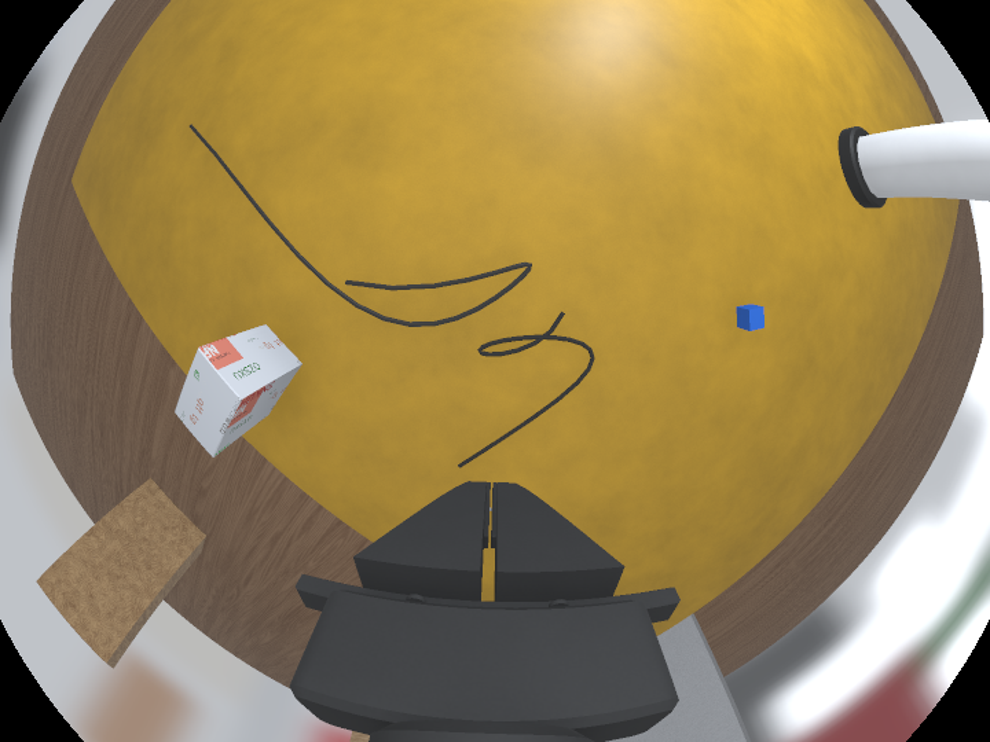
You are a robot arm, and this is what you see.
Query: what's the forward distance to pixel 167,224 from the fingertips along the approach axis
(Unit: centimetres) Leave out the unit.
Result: 10.6
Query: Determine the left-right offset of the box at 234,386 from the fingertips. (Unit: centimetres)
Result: left 15.0
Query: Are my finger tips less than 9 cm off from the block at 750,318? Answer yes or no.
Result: No
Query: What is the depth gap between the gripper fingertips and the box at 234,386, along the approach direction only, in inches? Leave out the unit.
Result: 1.4
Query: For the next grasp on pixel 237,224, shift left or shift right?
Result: left
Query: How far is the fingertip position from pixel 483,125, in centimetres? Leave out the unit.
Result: 21.3
